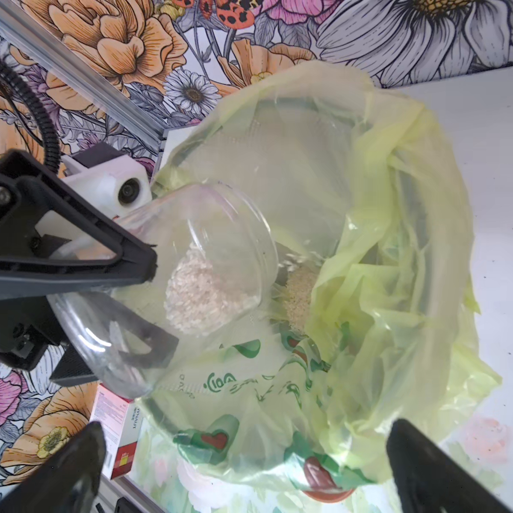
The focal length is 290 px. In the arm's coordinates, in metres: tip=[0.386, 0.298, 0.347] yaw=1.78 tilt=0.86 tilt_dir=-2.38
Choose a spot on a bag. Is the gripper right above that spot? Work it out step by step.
Bag: pixel (278, 410)
Where the gripper would land: (381, 368)
Offset right in the picture: about -0.024 m
Offset up in the picture: about -0.008 m
Picture right, in the arm's axes = (cos(yaw), sin(yaw)) = (cos(1.78), sin(1.78)) = (-0.208, 0.978)
Picture up, in the arm's axes = (-sin(yaw), cos(yaw)) = (-0.978, -0.208)
Move = offset right * picture right + offset up * picture up = -0.024 * (-0.208, 0.978) + (-0.008) * (-0.978, -0.208) = (0.013, -0.022) m
New position = tip + move = (0.386, 0.298) + (0.013, -0.022) = (0.399, 0.276) m
Length of the move = sqrt(0.013^2 + (-0.022)^2) = 0.026 m
Lined up (within 0.02 m)? 0.026 >= 0.02, so no
